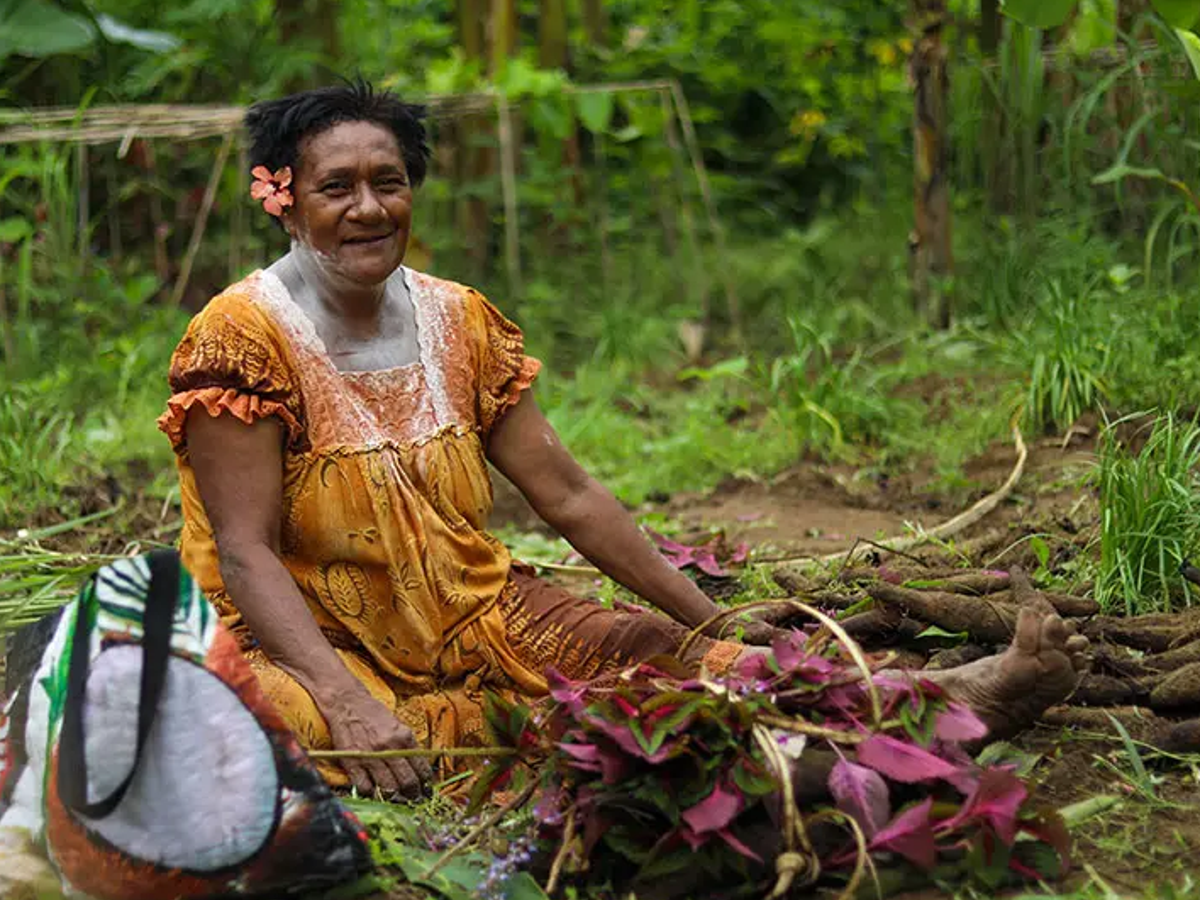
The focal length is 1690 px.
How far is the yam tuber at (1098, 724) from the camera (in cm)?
296.9
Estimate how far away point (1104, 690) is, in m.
3.051
